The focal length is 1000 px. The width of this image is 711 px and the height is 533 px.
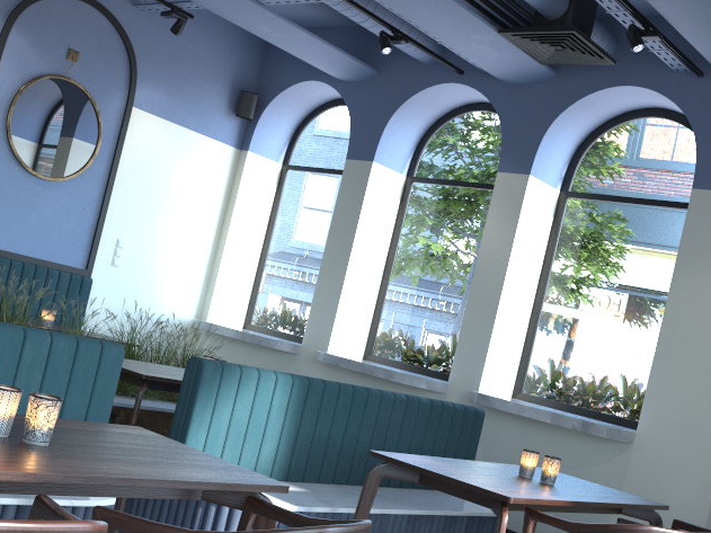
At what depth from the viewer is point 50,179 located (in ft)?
27.2

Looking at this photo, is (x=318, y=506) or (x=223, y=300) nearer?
(x=318, y=506)

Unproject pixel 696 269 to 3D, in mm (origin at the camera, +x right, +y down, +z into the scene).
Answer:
(2257, 22, 6548)

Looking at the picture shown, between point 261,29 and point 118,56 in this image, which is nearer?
point 261,29

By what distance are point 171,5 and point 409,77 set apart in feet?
6.70

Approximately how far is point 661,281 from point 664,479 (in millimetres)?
1540

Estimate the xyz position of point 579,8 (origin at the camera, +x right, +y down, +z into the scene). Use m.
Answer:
(1.51, -1.73, 6.76)

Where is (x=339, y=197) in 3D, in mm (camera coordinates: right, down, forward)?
(-136, -598, 8784)

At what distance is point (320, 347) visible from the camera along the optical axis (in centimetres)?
857

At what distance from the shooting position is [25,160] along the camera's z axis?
813cm

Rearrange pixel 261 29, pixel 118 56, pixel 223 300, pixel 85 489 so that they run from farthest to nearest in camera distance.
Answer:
pixel 223 300, pixel 118 56, pixel 261 29, pixel 85 489

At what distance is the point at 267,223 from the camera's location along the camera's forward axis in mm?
10008

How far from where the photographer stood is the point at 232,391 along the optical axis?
4.34 metres

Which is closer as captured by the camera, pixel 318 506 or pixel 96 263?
pixel 318 506

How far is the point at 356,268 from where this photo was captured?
865cm

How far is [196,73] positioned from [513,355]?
394 cm

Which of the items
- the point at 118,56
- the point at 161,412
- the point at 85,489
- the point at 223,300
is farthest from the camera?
the point at 223,300

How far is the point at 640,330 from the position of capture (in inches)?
285

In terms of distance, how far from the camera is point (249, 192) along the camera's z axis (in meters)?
9.78

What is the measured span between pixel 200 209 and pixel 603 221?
3.85 meters

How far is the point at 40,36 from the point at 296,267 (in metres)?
3.08

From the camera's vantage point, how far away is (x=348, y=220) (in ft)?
28.4

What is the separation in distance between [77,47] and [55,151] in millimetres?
868
